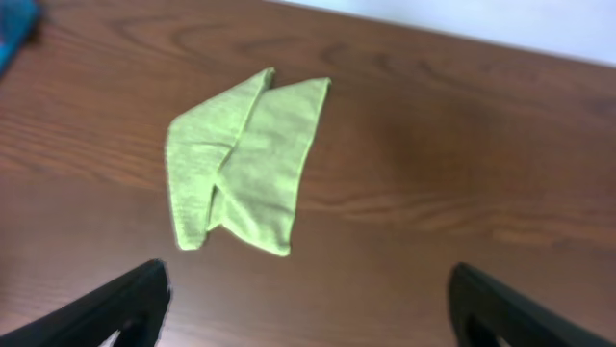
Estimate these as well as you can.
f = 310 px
estimated depth of the spot at column 447, row 25: 21.5 inches.
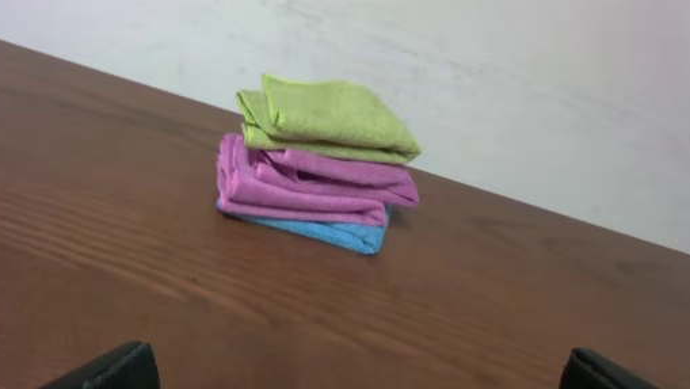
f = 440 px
estimated depth of the spot at column 628, row 199: 25.2 inches.
